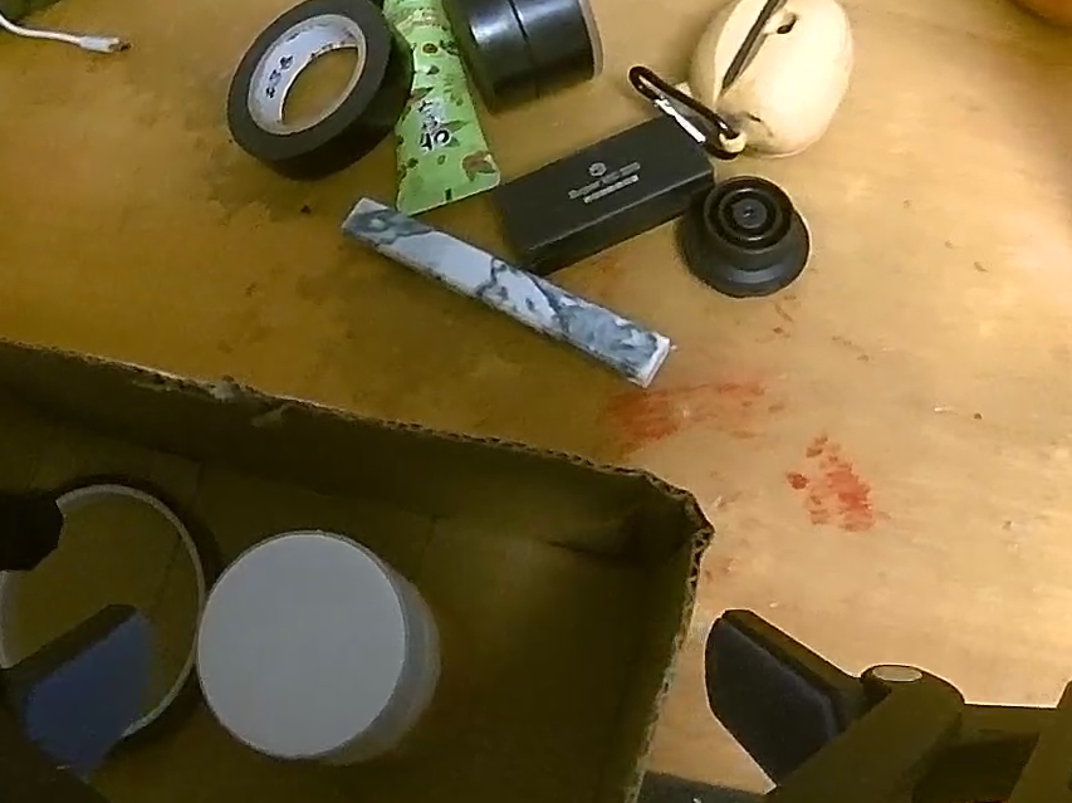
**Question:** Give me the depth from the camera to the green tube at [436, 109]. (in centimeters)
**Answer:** 31.4 cm

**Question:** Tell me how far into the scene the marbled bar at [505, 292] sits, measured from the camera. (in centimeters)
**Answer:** 28.7 cm

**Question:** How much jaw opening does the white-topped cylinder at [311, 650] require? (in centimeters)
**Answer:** 5.9 cm

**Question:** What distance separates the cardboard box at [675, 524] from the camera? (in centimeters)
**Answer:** 19.8 cm

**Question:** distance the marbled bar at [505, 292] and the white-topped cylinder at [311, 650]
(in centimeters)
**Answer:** 12.8 cm

